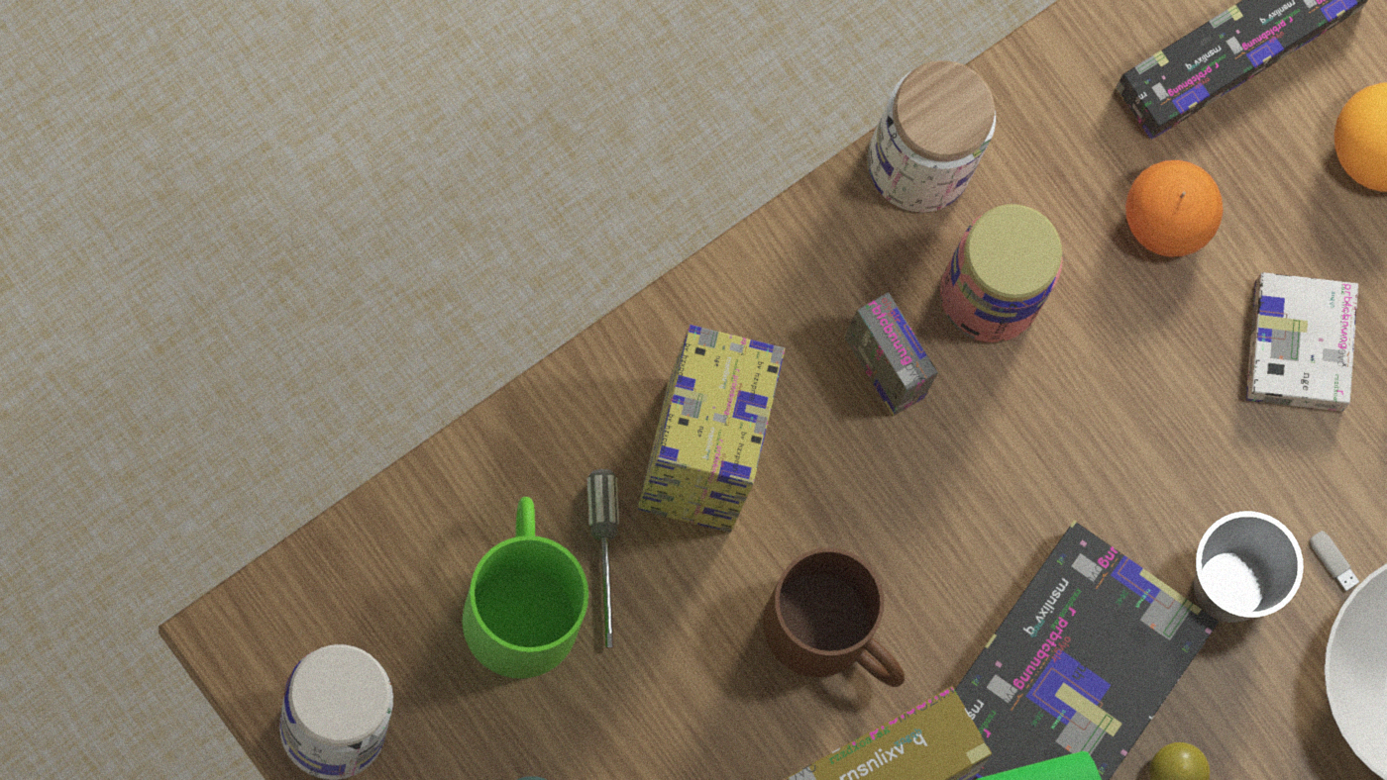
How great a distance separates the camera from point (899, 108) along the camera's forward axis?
4.387 metres

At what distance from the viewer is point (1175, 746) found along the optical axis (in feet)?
14.459

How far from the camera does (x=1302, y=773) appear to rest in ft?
14.589

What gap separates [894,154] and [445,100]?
1.057 metres

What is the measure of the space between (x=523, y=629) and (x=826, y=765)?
1.226 ft

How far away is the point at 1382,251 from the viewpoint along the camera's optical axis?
4544 millimetres

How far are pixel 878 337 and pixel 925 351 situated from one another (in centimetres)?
9.1

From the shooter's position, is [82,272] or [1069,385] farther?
[82,272]

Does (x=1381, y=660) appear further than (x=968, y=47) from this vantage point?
No

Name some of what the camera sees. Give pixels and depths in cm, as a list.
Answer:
- mug (828, 617): 443.8 cm
- box (891, 353): 441.0 cm

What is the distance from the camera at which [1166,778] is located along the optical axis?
14.430ft

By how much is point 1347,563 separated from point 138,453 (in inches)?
49.65

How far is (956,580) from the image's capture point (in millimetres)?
4457

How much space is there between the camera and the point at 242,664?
4395 mm

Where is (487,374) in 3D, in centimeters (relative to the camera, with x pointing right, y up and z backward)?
(-17.7, 1.3, -535.8)

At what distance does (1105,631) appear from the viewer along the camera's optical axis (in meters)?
4.413

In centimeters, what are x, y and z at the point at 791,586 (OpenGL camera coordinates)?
(6.9, -14.0, -444.0)
